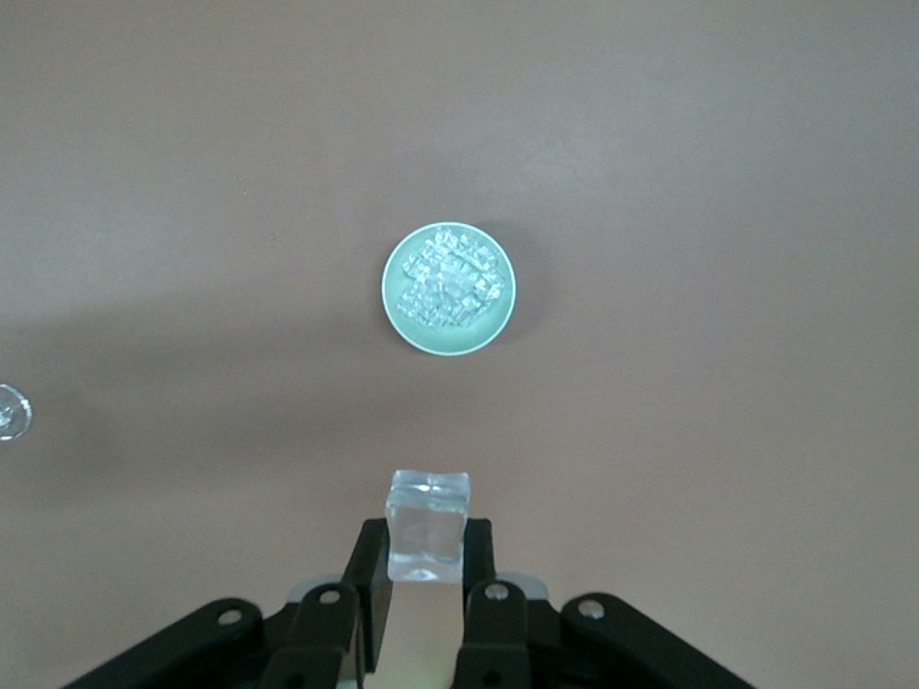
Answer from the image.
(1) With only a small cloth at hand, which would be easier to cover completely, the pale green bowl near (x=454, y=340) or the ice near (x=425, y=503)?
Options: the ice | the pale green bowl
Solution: the ice
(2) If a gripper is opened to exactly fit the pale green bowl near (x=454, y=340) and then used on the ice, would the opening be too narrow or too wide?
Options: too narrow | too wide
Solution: too wide
